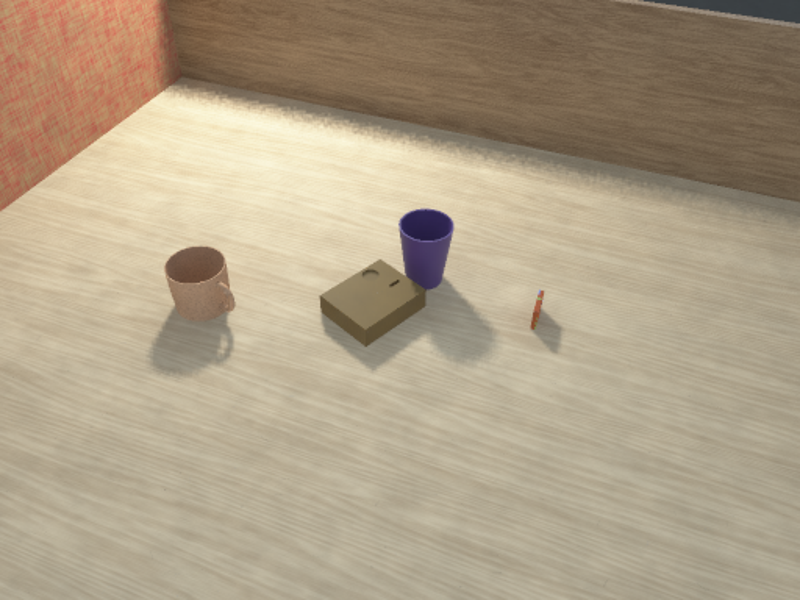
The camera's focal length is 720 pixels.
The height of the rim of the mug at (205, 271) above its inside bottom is 3 inches.
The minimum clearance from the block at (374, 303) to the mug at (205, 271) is 5 inches.
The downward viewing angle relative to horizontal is 43°.
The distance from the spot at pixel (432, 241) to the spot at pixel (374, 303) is 5 inches.
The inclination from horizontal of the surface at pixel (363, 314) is 1°.
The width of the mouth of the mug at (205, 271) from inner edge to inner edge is 3 inches.
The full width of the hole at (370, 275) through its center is 1 inch.
